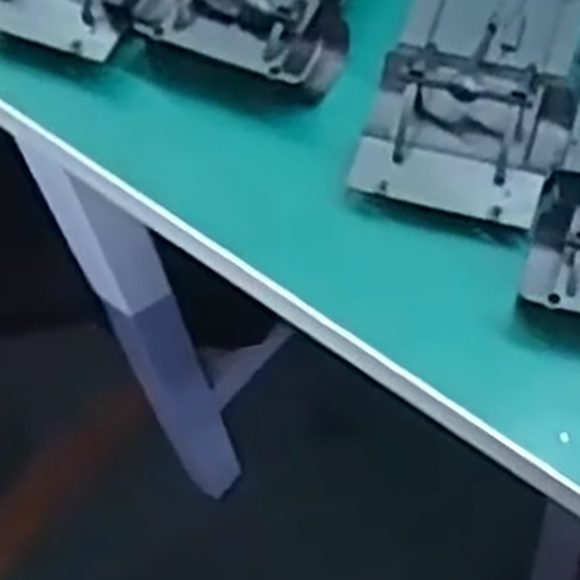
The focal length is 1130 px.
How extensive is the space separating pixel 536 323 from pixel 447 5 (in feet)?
0.46

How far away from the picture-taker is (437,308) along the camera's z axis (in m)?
0.42

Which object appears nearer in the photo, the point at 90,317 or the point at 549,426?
the point at 549,426

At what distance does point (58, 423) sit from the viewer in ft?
3.83

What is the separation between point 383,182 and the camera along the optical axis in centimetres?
43.4

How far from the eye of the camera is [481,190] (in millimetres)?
427

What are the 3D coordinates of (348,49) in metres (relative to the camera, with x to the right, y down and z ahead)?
(0.025, -0.098, 0.481)

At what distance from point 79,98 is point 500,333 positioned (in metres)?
0.20

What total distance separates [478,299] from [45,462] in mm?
827

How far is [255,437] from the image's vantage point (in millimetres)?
1163

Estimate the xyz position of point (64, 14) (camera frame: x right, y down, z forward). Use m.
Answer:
(-0.090, -0.110, 0.494)

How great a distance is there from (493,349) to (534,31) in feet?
0.44

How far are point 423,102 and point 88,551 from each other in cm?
84.5

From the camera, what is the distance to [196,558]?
1190 millimetres

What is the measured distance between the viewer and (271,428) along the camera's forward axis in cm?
115.5

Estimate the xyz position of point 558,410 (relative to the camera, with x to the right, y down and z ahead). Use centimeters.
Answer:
(9.5, 4.2, 39.1)

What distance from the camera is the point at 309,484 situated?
1149 millimetres

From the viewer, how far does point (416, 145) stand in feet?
1.44

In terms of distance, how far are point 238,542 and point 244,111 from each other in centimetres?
77.7
